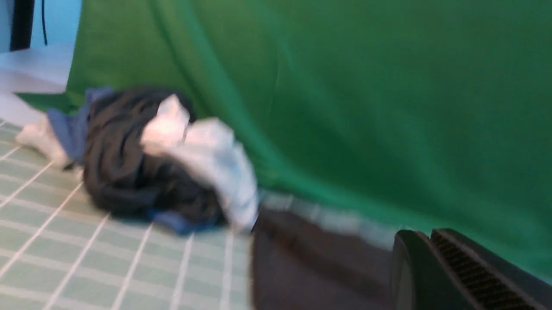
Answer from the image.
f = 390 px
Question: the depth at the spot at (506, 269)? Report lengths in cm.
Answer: 9.4 cm

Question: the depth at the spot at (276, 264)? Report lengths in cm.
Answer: 45.8 cm

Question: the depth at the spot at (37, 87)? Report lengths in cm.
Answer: 68.0 cm

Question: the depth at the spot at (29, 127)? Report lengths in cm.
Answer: 46.9 cm

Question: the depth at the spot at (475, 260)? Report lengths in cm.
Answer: 9.7 cm

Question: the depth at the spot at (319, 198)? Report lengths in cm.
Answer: 64.5 cm

